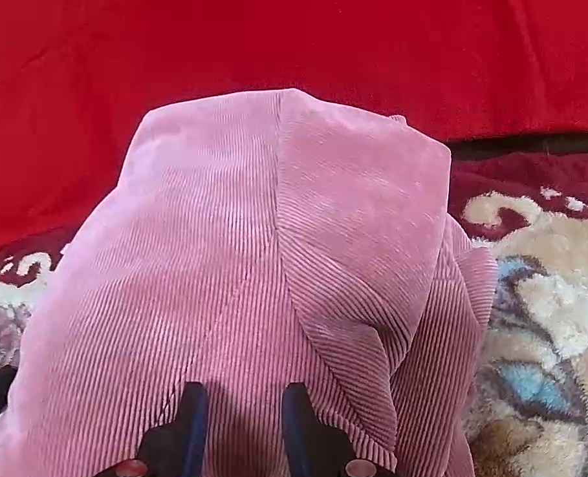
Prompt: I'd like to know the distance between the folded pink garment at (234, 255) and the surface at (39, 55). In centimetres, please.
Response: 46.6

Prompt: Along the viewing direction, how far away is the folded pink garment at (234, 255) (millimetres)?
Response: 147

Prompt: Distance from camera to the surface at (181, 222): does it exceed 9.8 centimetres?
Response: Yes

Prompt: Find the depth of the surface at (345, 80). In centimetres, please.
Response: 32.9

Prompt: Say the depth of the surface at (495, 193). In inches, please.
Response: 9.9

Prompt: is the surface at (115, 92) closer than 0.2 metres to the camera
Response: No

